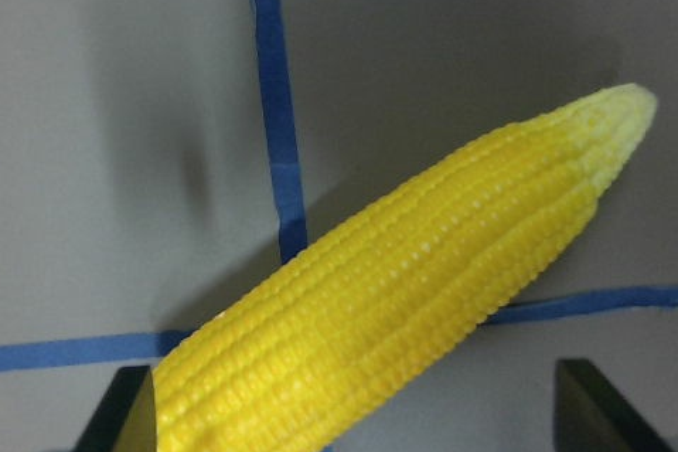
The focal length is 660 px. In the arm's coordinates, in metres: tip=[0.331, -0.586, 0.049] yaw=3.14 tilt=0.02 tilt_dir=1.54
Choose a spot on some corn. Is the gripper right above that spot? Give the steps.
Corn: at (337, 330)
Going straight down, the gripper lands at: (343, 337)
Error right in the image ≈ -0.002 m
Error up in the image ≈ 0.001 m
Image right, in the arm's axes = (cos(yaw), sin(yaw)) = (cos(3.14), sin(3.14)) = (-1.000, 0.002)
Image up, in the arm's axes = (-sin(yaw), cos(yaw)) = (-0.002, -1.000)
Move = error right * image right + error up * image up = -0.002 * (-1.000, 0.002) + 0.001 * (-0.002, -1.000) = (0.002, -0.001) m
Target = tip + move = (0.331, -0.586) + (0.002, -0.001) = (0.333, -0.587) m
Length of the move = sqrt(0.002^2 + (-0.001)^2) = 0.002 m
Lined up (within 0.02 m)? 0.002 < 0.02, so yes
